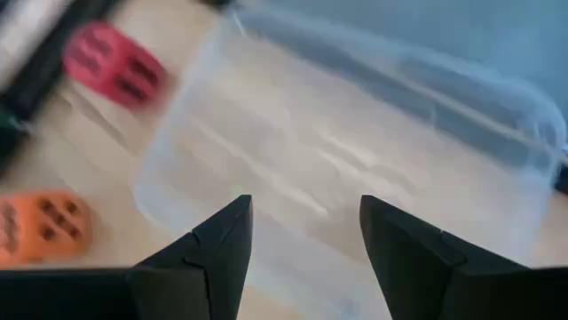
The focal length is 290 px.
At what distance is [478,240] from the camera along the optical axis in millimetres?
297

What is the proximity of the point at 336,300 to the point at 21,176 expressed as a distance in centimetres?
49.2

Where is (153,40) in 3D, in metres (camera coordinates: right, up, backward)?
(-0.195, 0.179, -0.432)

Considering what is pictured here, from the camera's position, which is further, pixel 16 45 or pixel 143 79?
pixel 16 45

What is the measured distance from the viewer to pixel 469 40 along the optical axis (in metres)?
0.335

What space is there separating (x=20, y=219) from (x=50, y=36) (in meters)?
0.311

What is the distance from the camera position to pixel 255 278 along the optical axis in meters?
0.338

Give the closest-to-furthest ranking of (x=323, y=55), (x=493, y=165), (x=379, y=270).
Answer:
(x=379, y=270)
(x=493, y=165)
(x=323, y=55)

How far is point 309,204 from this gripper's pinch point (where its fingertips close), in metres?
0.235

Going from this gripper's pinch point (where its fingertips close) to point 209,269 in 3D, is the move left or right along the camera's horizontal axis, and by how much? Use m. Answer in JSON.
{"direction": "left", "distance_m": 0.026}

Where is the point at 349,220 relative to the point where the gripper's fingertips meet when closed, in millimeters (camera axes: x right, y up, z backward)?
(66, -51, -219)

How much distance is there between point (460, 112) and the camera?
324 millimetres

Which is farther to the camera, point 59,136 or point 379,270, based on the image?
point 59,136

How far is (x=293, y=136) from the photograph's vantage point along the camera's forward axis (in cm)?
36.0

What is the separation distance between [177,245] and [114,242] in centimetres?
38.6

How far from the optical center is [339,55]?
36.6cm

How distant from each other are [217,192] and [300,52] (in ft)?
0.697

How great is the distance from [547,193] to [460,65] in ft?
0.533

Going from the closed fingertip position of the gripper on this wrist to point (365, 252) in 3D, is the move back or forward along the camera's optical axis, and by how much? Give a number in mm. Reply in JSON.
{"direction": "forward", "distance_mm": 209}

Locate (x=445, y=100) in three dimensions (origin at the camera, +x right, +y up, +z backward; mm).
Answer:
(188, 68, -329)

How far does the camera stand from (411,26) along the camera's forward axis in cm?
35.3

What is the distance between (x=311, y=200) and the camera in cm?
34.1

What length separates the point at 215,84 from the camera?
15.64 inches

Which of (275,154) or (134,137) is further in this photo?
(134,137)

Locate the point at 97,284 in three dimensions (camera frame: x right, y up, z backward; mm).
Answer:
(-22, -15, -35)

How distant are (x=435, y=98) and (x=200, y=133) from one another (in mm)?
296

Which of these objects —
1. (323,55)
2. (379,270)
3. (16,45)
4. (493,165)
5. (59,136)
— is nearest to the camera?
(379,270)
